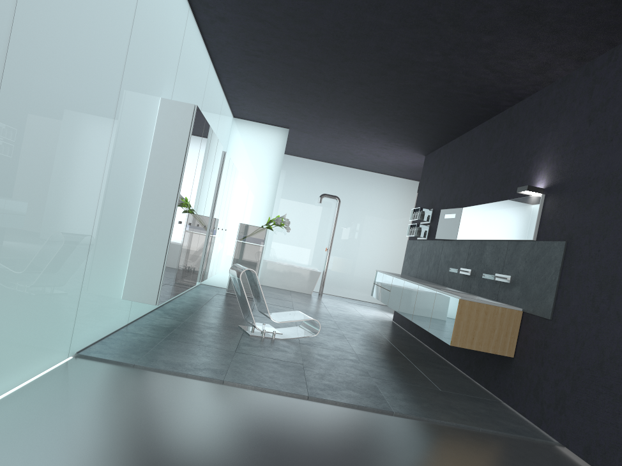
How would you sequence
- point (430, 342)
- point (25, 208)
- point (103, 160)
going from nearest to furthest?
point (25, 208) < point (103, 160) < point (430, 342)

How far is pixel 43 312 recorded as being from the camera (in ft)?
13.2

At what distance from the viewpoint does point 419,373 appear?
7.13 metres

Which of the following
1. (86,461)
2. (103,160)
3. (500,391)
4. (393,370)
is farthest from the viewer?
(393,370)

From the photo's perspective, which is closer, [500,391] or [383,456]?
[383,456]

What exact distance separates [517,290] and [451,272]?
2564mm

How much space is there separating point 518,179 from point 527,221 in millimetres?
839

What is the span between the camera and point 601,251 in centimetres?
507

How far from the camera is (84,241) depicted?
15.1 feet

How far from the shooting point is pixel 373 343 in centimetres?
885

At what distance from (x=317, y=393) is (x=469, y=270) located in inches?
156

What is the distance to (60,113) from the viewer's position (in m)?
3.69

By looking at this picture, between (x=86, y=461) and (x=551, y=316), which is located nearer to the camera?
(x=86, y=461)

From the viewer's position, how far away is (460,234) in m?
9.05

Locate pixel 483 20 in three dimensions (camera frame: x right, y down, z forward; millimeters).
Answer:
(1667, -2059, 5561)

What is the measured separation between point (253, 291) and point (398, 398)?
2909mm

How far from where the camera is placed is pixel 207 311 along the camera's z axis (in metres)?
8.79

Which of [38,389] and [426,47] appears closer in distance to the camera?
[38,389]

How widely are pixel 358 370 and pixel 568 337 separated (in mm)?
2318

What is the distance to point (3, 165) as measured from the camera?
3.09 m

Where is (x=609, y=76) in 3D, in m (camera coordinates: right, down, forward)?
(2.90, -1.52, 5.57)

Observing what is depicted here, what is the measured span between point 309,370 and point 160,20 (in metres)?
3.87

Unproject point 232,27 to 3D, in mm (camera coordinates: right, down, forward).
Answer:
(-967, -2547, 7063)
